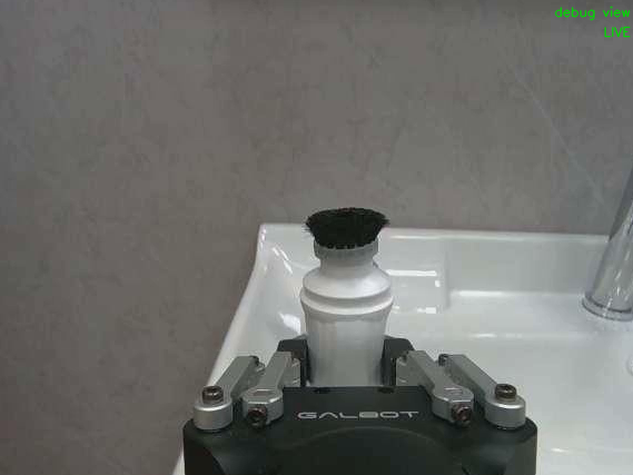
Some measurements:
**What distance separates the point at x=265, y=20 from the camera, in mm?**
459

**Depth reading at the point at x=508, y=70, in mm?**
473

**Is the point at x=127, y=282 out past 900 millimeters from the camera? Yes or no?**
No.

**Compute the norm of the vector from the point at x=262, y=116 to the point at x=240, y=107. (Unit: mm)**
25

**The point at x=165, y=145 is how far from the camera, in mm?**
494

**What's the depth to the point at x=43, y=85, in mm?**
476

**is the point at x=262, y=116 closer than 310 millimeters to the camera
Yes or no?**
No.

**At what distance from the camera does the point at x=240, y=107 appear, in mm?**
484

